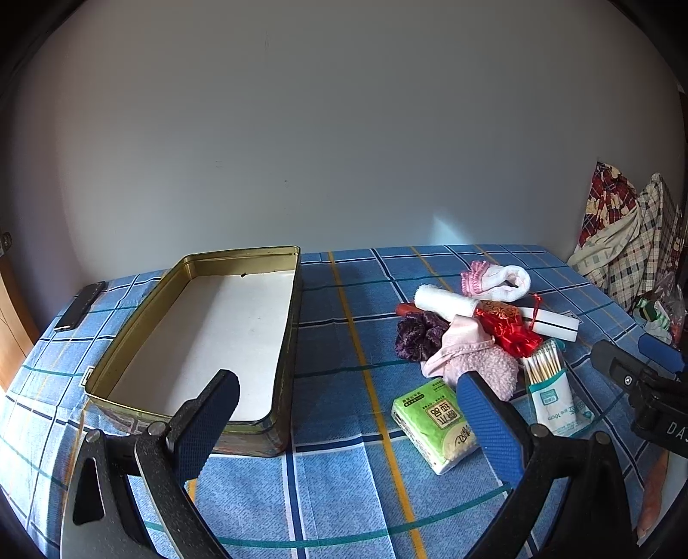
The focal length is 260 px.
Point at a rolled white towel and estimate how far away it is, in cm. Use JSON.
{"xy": [443, 301], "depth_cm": 27.2}
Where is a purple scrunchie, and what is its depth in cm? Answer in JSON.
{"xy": [419, 333], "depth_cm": 25.1}
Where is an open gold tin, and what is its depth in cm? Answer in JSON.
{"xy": [142, 310], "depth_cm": 25.0}
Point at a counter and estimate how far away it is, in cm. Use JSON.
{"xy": [336, 495], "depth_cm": 14.5}
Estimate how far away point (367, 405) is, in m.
0.213
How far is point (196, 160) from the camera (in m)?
0.347
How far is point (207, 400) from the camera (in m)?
0.078
